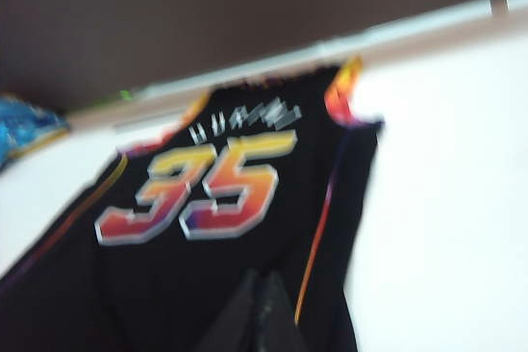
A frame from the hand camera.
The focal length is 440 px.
Work out how far the gripper fingertips are from the jersey seen at (215, 209). Measure in centimetres. Spell it out.

forty centimetres

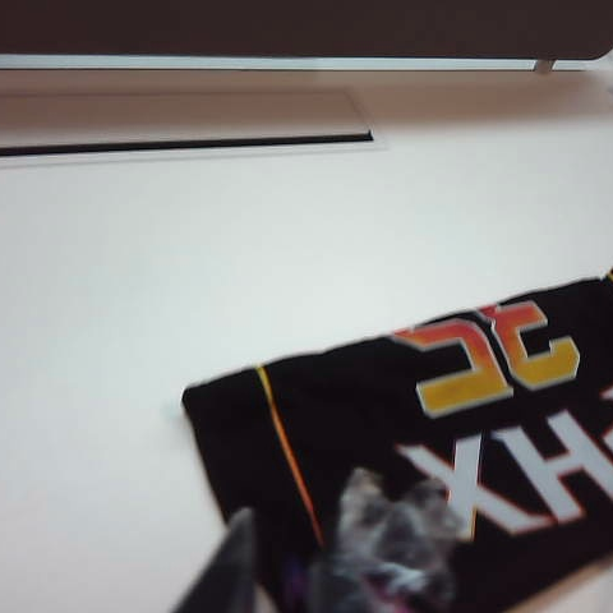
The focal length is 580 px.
Work out how far the gripper fingertips are from the jersey seen at (487, 423). Measure in centimetres. Spell it out.

thirty-four centimetres

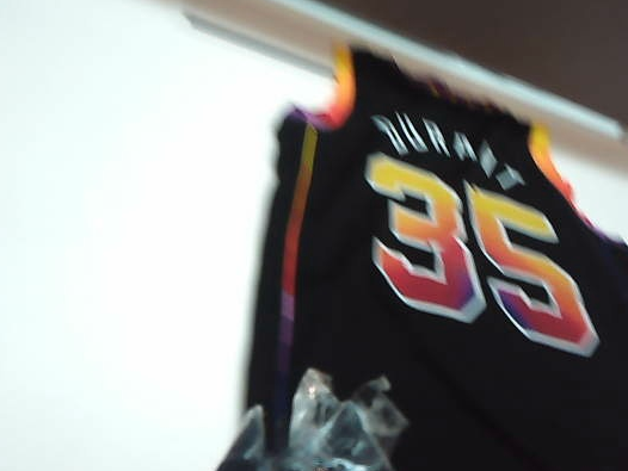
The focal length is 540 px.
Work out how far the gripper fingertips are from the jersey seen at (468, 291). Measure in centimetres. Spell it out.

thirty-six centimetres

